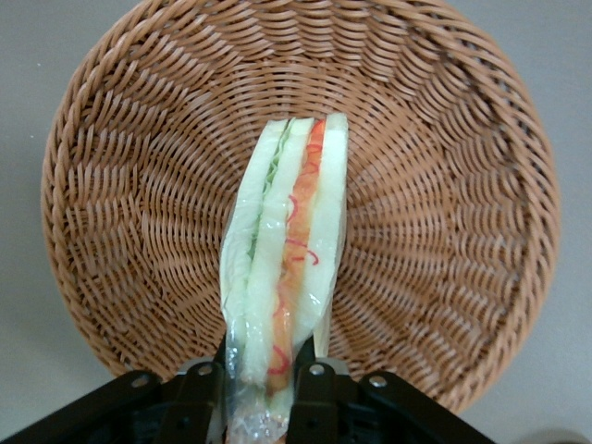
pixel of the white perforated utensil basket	No white perforated utensil basket in view
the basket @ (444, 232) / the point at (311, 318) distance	13.2 centimetres
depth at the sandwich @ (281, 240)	14.9 centimetres
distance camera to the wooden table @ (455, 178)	No wooden table in view
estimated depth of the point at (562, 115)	22.1 centimetres
